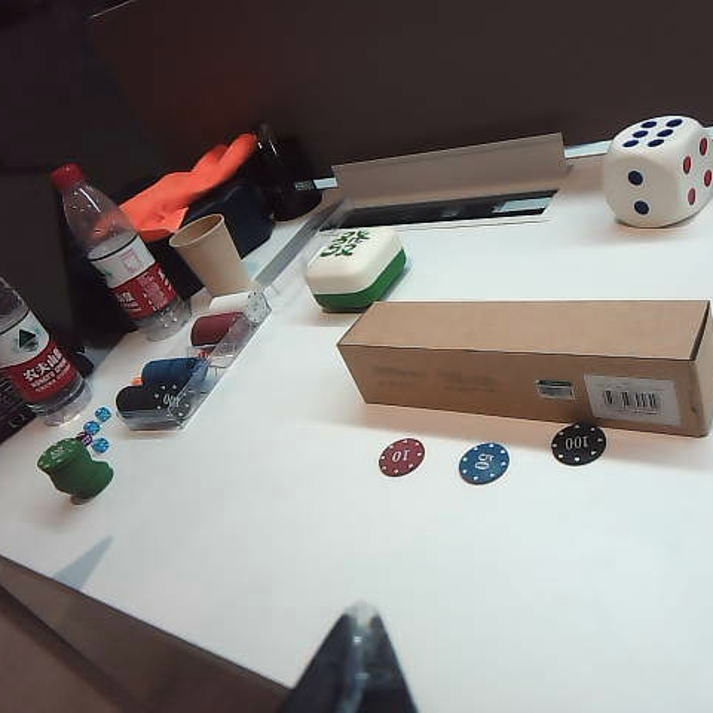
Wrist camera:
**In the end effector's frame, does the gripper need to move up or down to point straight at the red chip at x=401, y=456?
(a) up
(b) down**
(b) down

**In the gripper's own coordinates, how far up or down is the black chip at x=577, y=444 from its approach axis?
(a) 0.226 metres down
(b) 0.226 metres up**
(a) 0.226 metres down

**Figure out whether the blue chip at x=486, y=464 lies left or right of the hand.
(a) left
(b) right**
(b) right

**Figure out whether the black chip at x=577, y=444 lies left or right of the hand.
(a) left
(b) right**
(b) right

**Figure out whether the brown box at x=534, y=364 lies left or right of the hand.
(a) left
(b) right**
(b) right

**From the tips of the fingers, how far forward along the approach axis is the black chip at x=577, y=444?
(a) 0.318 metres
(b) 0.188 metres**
(a) 0.318 metres

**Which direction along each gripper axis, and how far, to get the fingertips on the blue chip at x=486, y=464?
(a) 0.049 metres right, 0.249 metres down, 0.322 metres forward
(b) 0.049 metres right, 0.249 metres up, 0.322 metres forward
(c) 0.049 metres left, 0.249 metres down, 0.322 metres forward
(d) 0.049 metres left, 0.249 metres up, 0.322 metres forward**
(a) 0.049 metres right, 0.249 metres down, 0.322 metres forward

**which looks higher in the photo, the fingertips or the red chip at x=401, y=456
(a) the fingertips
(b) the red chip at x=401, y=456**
(b) the red chip at x=401, y=456

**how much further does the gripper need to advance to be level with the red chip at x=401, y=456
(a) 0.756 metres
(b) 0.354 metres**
(b) 0.354 metres

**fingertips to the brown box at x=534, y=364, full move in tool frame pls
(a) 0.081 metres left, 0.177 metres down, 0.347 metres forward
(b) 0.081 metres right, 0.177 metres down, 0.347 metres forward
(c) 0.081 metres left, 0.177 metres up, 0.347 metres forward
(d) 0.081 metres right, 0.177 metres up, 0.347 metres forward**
(b) 0.081 metres right, 0.177 metres down, 0.347 metres forward

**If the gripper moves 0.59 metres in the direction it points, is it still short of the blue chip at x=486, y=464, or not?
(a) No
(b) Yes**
(a) No

